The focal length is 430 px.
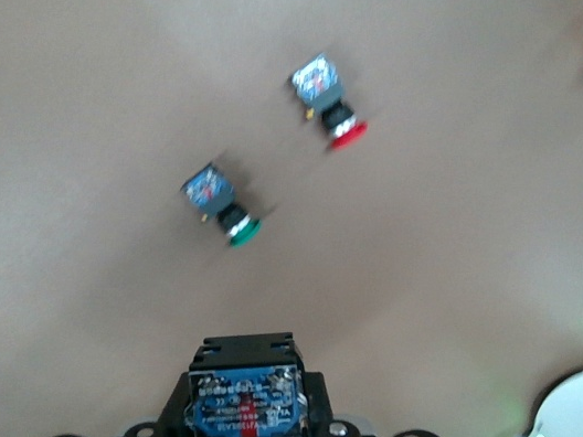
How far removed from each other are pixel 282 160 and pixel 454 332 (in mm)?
298

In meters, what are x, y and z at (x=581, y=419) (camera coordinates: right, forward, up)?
(0.349, 0.509, -0.243)

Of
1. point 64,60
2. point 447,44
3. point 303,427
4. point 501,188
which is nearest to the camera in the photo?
point 303,427

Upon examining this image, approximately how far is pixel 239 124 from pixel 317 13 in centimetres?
11.6

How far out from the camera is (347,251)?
45.9 centimetres

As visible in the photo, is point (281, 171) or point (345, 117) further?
point (281, 171)

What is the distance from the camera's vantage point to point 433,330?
1.666ft

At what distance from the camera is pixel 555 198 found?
461 mm

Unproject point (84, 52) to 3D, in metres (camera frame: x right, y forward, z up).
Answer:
(-0.178, 0.367, 0.143)

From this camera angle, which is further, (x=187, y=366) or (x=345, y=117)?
(x=187, y=366)

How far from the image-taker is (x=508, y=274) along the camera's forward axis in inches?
19.28

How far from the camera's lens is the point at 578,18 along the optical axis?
0.397 metres

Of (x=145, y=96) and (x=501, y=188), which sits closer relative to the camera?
(x=145, y=96)

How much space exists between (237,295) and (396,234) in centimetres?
18.4

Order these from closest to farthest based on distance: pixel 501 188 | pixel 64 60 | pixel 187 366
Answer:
1. pixel 64 60
2. pixel 501 188
3. pixel 187 366

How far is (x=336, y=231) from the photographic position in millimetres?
449

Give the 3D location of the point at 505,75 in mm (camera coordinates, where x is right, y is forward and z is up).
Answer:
(200, 409, 134)

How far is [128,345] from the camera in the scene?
0.475m

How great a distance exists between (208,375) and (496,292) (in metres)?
0.454

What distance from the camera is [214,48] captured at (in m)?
0.376

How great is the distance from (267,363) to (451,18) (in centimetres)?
36.9

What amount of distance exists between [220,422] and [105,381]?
432mm

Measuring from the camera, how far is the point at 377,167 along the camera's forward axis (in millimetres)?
429
